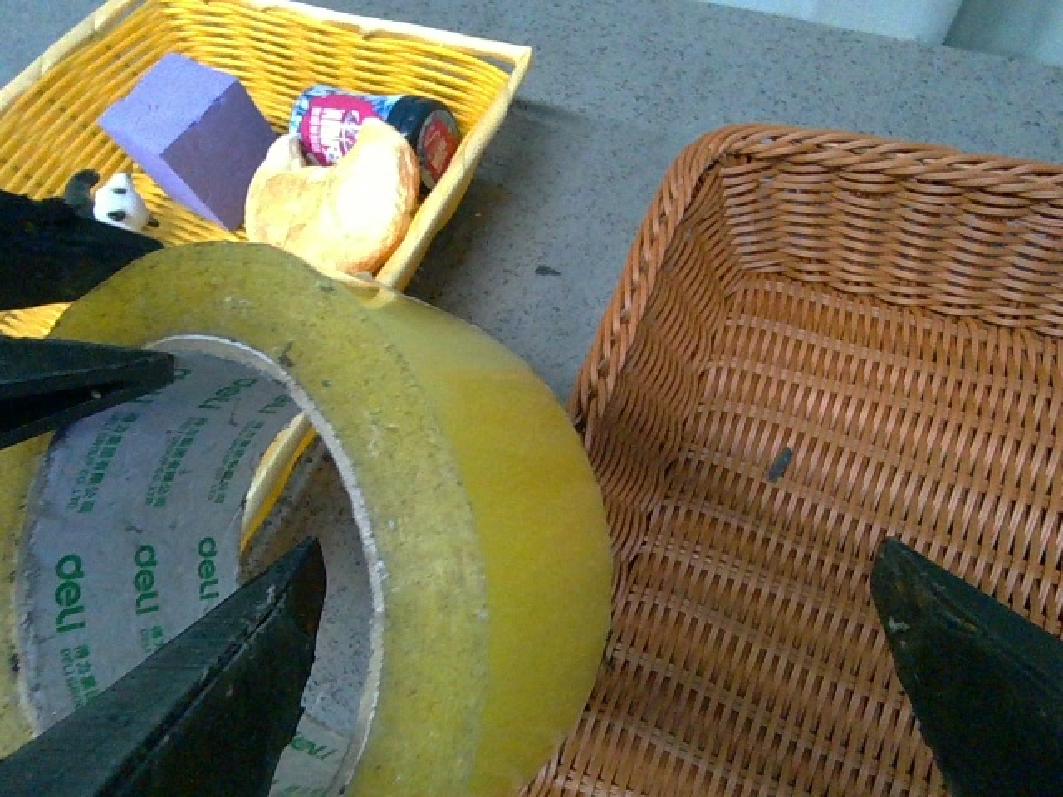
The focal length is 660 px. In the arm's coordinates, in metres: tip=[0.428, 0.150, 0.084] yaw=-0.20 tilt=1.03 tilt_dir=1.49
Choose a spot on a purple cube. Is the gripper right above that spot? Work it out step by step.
Purple cube: at (193, 128)
Spot straight below the gripper: (586, 561)
Offset right in the image ≈ -0.203 m
Offset up in the image ≈ 0.255 m
Image right, in the arm's axes = (cos(yaw), sin(yaw)) = (cos(-0.20), sin(-0.20)) = (0.980, -0.199)
Image up, in the arm's axes = (-sin(yaw), cos(yaw)) = (0.199, 0.980)
Move = offset right × image right + offset up × image up = -0.203 × (0.980, -0.199) + 0.255 × (0.199, 0.980) = (-0.148, 0.290) m
Goal = tip + move = (0.428, 0.150) + (-0.148, 0.290) = (0.280, 0.440) m
Distance to move = √((-0.148)² + 0.290²) = 0.326 m
Lined up (within 0.02 m)? 0.326 ≥ 0.02, so no
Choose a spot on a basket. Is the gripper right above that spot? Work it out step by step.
Basket: at (839, 299)
Spot straight below the gripper: (586, 561)
Offset right in the image ≈ 0.101 m
Offset up in the image ≈ 0.155 m
Image right, in the arm's axes = (cos(yaw), sin(yaw)) = (cos(-0.20), sin(-0.20)) = (0.980, -0.199)
Image up, in the arm's axes = (-sin(yaw), cos(yaw)) = (0.199, 0.980)
Move = offset right × image right + offset up × image up = 0.101 × (0.980, -0.199) + 0.155 × (0.199, 0.980) = (0.130, 0.132) m
Goal = tip + move = (0.428, 0.150) + (0.130, 0.132) = (0.558, 0.282) m
Distance to move = √(0.130² + 0.132²) = 0.185 m
Lined up (within 0.02 m)? 0.185 ≥ 0.02, so no
